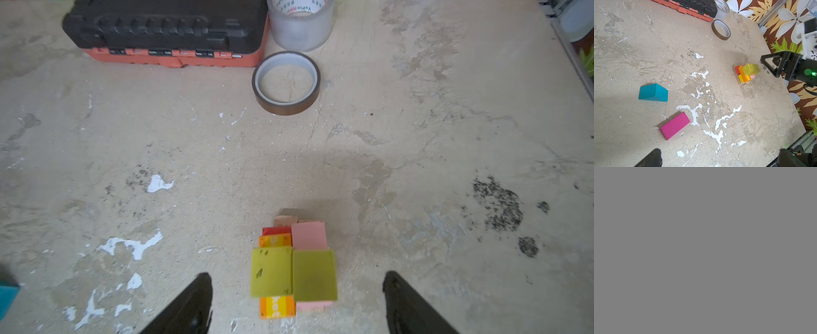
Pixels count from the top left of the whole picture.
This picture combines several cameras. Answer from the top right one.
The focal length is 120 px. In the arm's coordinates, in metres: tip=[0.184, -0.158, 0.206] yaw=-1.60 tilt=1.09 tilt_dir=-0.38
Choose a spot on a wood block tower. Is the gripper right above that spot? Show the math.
Wood block tower: pixel (746, 72)
Going straight down, the gripper lands at: (663, 160)
Offset right in the image ≈ 0.212 m
Offset up in the image ≈ 0.253 m
Image right, in the arm's axes = (cos(yaw), sin(yaw)) = (cos(-1.60), sin(-1.60)) = (-0.029, -1.000)
Image up, in the arm's axes = (-sin(yaw), cos(yaw)) = (1.000, -0.029)
Move = offset right × image right + offset up × image up = 0.212 × (-0.029, -1.000) + 0.253 × (1.000, -0.029) = (0.247, -0.219) m
New position = tip + move = (0.184, -0.158) + (0.247, -0.219) = (0.431, -0.377) m
Distance to move = √(0.247² + (-0.219)²) = 0.330 m
Lined up (within 0.02 m)? 0.330 ≥ 0.02, so no
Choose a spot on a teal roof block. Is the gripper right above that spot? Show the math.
Teal roof block: pixel (653, 93)
Going straight down, the gripper lands at: (663, 160)
Offset right in the image ≈ -0.049 m
Offset up in the image ≈ 0.116 m
Image right, in the arm's axes = (cos(yaw), sin(yaw)) = (cos(-1.60), sin(-1.60)) = (-0.029, -1.000)
Image up, in the arm's axes = (-sin(yaw), cos(yaw)) = (1.000, -0.029)
Move = offset right × image right + offset up × image up = -0.049 × (-0.029, -1.000) + 0.116 × (1.000, -0.029) = (0.117, 0.046) m
New position = tip + move = (0.184, -0.158) + (0.117, 0.046) = (0.301, -0.112) m
Distance to move = √(0.117² + 0.046²) = 0.126 m
Lined up (within 0.02 m)? 0.126 ≥ 0.02, so no
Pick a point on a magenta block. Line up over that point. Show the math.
Magenta block: pixel (674, 125)
Going straight down, the gripper lands at: (663, 160)
Offset right in the image ≈ 0.007 m
Offset up in the image ≈ 0.062 m
Image right, in the arm's axes = (cos(yaw), sin(yaw)) = (cos(-1.60), sin(-1.60)) = (-0.029, -1.000)
Image up, in the arm's axes = (-sin(yaw), cos(yaw)) = (1.000, -0.029)
Move = offset right × image right + offset up × image up = 0.007 × (-0.029, -1.000) + 0.062 × (1.000, -0.029) = (0.062, -0.009) m
New position = tip + move = (0.184, -0.158) + (0.062, -0.009) = (0.246, -0.167) m
Distance to move = √(0.062² + (-0.009)²) = 0.063 m
Lined up already (within 0.02 m)? 0.063 ≥ 0.02, so no
